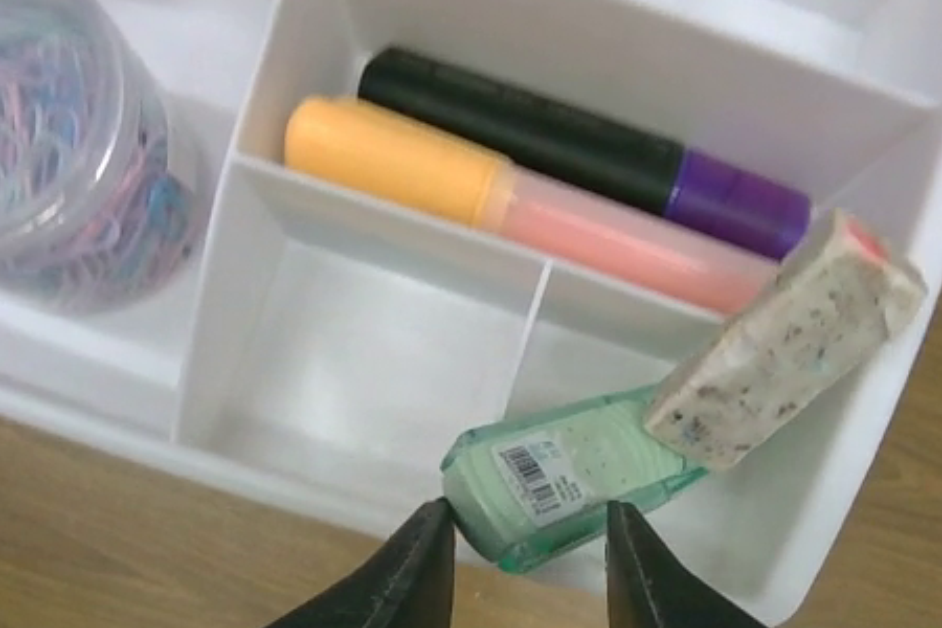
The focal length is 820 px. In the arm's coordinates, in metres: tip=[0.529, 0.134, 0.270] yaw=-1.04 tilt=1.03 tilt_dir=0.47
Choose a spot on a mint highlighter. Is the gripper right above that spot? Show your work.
Mint highlighter: pixel (557, 482)
Where the gripper would land: (529, 521)
Gap right in the picture: about 0.005 m
Gap up in the picture: about 0.006 m
Picture right, in the arm's axes = (cos(yaw), sin(yaw)) = (cos(-1.04), sin(-1.04)) = (0.506, -0.862)
Picture up, in the arm's axes = (-sin(yaw), cos(yaw)) = (0.862, 0.506)
Move = gap right * picture right + gap up * picture up = 0.005 * (0.506, -0.862) + 0.006 * (0.862, 0.506) = (0.008, -0.001) m
Goal = tip + move = (0.529, 0.134) + (0.008, -0.001) = (0.537, 0.133) m
Distance to move = sqrt(0.008^2 + (-0.001)^2) = 0.008 m
Lined up (within 0.02 m)? 0.008 < 0.02, so yes
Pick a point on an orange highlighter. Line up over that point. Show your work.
Orange highlighter: pixel (516, 202)
Where the gripper would land: (529, 521)
Gap right in the picture: about -0.002 m
Gap up in the picture: about 0.062 m
Picture right, in the arm's axes = (cos(yaw), sin(yaw)) = (cos(-1.04), sin(-1.04)) = (0.506, -0.862)
Picture up, in the arm's axes = (-sin(yaw), cos(yaw)) = (0.862, 0.506)
Move = gap right * picture right + gap up * picture up = -0.002 * (0.506, -0.862) + 0.062 * (0.862, 0.506) = (0.052, 0.033) m
Goal = tip + move = (0.529, 0.134) + (0.052, 0.033) = (0.581, 0.167) m
Distance to move = sqrt(0.052^2 + 0.033^2) = 0.062 m
Lined up to begin with (within 0.02 m)? 0.062 >= 0.02, so no
